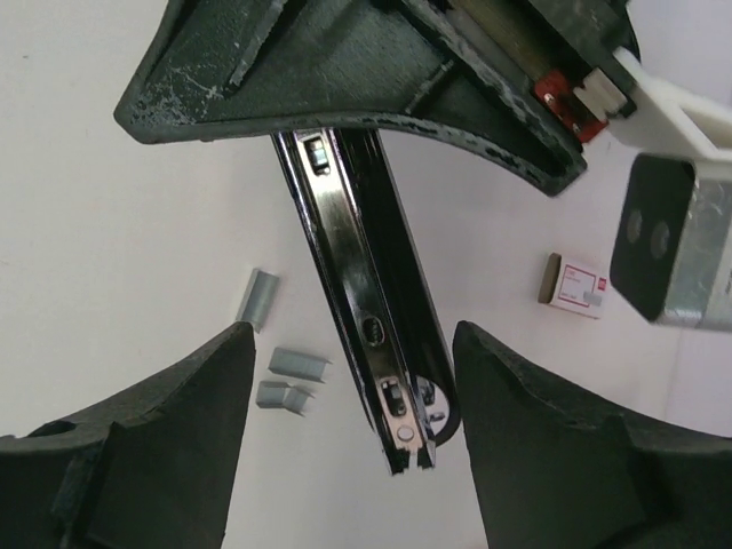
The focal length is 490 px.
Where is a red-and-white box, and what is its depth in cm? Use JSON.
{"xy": [574, 283], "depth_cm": 37.8}
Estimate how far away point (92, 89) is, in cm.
20.9
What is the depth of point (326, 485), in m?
0.304
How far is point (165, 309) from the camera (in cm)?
23.9
